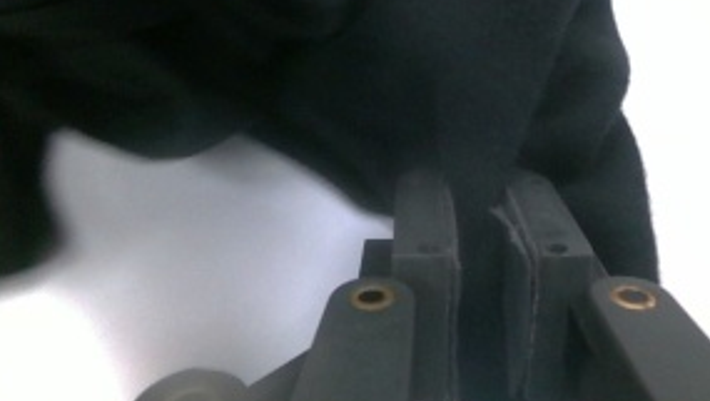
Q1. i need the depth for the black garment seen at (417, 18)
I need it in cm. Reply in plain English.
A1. The depth is 9.4 cm.

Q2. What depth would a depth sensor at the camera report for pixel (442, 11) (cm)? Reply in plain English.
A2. Close to 9.2 cm.

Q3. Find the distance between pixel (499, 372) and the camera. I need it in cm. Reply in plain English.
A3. It's about 9.0 cm away.

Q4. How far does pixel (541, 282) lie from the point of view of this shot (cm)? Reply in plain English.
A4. I'd say 7.5 cm.

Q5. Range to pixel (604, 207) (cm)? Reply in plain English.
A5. Roughly 9.4 cm.

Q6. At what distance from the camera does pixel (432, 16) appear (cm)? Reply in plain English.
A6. Somewhere near 9.3 cm.

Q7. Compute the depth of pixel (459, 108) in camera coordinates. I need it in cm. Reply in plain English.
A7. Its depth is about 9.6 cm.

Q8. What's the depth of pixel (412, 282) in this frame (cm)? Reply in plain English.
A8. Looks like 7.7 cm.

